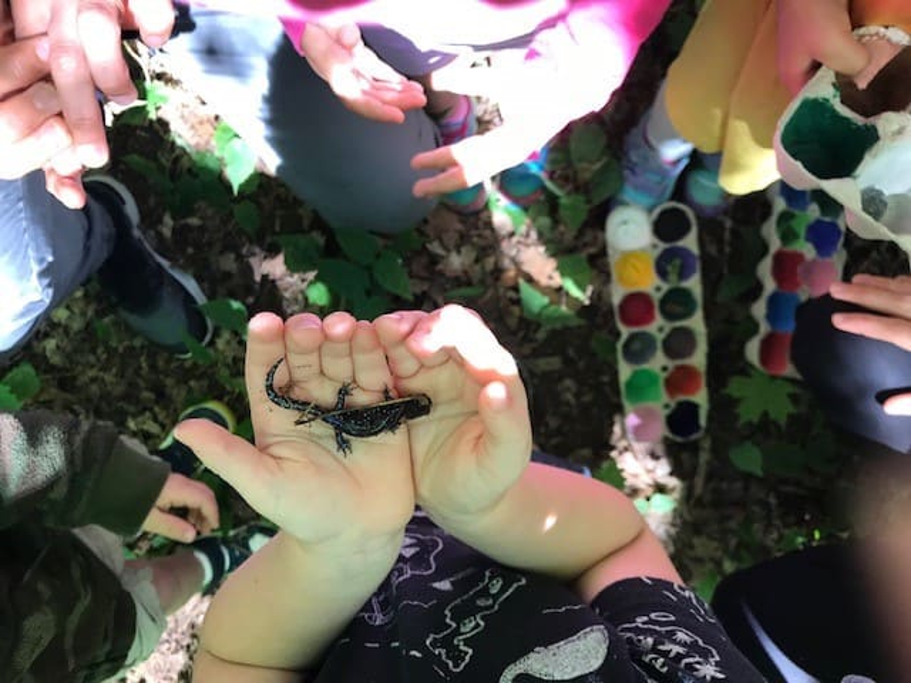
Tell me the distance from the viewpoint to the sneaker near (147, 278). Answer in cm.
144.1
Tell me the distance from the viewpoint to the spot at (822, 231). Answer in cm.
145.9
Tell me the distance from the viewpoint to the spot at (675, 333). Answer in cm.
148.5
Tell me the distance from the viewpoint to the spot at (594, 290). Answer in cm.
153.1
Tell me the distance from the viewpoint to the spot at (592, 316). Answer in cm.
153.0
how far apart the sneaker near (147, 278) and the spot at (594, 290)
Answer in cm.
49.9
